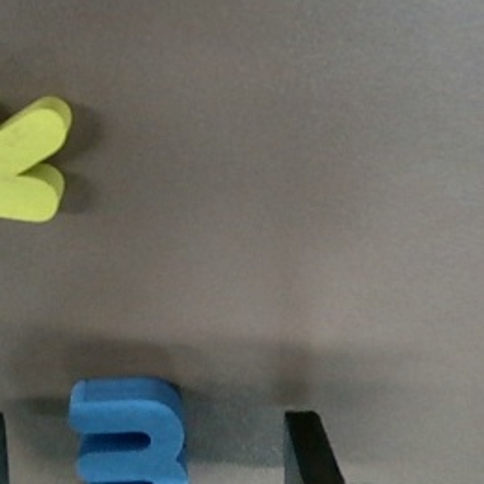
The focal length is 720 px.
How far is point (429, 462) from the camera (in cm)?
16.3
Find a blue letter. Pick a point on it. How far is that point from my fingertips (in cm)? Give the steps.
Where the fingertips would meet: pixel (144, 442), depth ≈ 16.4 cm
Blue letter: pixel (129, 453), depth ≈ 15.1 cm
Forward = object depth - fingertip depth = 15.1 - 16.4 = -1.3 cm
Right of the fingertips ≈ -0.2 cm
Down from the fingertips ≈ -0.2 cm
Total distance = √(forward² + right² + down²) = √((-1.3)² + (-0.2)² + (-0.2)²) = 1.3 cm
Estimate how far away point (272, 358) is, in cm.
15.1
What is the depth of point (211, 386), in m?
0.15
